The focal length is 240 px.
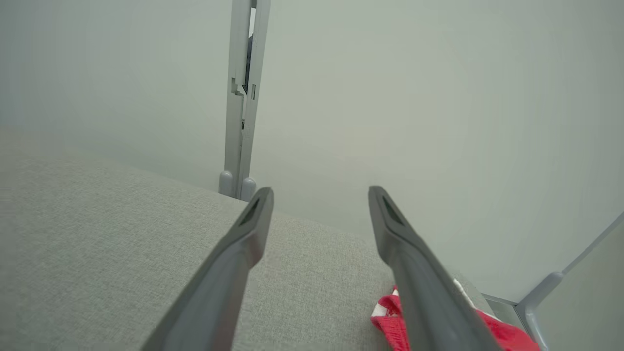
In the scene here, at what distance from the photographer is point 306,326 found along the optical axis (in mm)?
249

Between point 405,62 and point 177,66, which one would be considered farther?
point 177,66

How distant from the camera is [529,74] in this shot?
0.471 metres

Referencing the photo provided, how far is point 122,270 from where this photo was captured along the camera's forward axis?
0.810 ft

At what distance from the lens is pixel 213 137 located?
66.9 cm

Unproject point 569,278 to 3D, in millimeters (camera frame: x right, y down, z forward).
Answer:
(738, 297, 650)

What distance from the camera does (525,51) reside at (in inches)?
17.90

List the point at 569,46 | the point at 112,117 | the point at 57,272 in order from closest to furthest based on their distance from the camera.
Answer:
the point at 57,272 → the point at 569,46 → the point at 112,117

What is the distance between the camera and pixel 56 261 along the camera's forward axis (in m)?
0.236

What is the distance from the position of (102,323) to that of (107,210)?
0.163 m

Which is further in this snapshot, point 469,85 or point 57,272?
point 469,85

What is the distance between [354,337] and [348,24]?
0.538 meters

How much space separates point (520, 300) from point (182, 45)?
1.209m

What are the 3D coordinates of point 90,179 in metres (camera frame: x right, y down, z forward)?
(-0.340, 0.008, 0.361)

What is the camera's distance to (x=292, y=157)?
65.0 centimetres

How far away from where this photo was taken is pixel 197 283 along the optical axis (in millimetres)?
64

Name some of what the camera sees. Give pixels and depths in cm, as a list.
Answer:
- garment (390,321): 22.2 cm

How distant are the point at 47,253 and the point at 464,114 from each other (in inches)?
28.11
